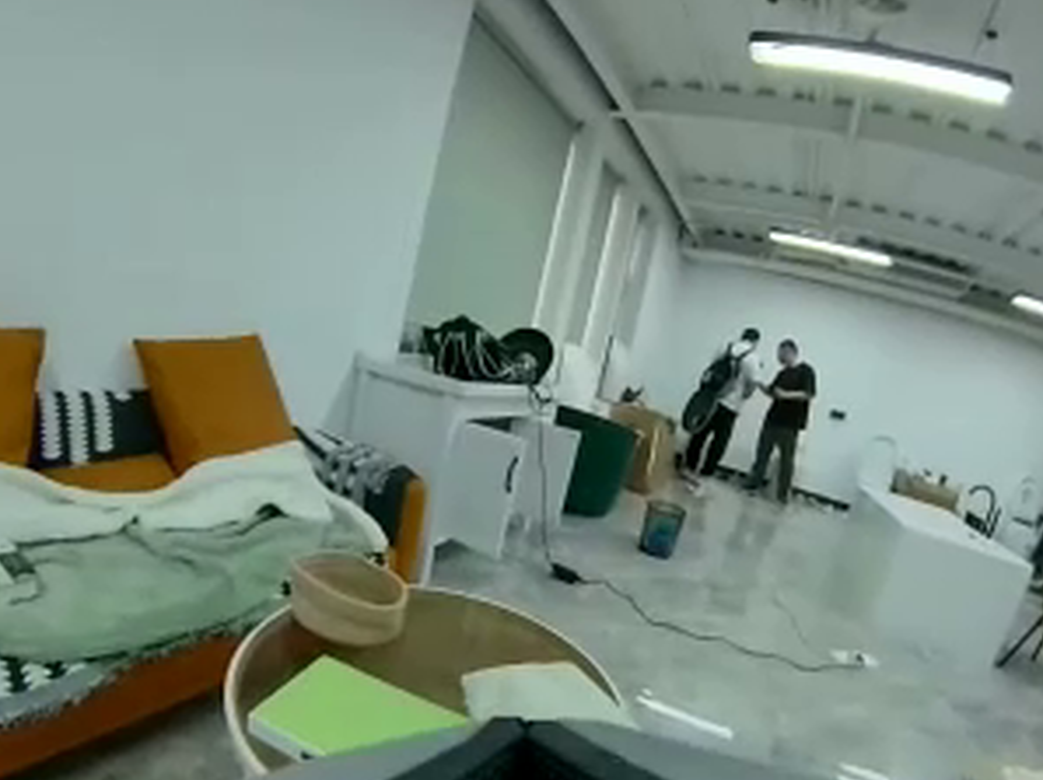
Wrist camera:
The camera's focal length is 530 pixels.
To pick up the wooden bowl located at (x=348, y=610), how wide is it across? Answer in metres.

That'd be about 0.187 m.

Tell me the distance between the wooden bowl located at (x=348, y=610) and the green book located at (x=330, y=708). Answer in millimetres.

They're about 186 mm apart.

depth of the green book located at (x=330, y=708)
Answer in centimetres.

That's 61.7 cm.

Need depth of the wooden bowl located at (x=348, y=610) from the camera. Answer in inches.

Maybe 30.7 in.

